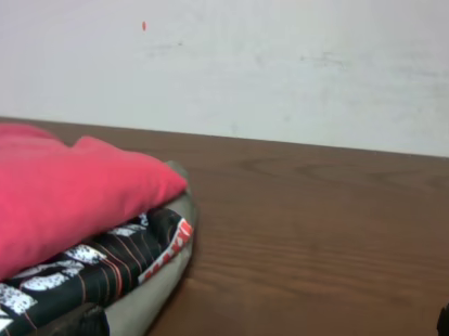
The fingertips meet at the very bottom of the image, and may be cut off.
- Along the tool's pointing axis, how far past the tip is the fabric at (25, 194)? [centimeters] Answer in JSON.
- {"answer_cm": 14}
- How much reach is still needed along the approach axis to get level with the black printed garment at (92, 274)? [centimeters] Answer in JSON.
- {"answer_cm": 12}
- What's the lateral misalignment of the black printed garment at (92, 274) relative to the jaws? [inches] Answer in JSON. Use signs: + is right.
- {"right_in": -5}
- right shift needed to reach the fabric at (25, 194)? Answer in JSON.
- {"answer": false}
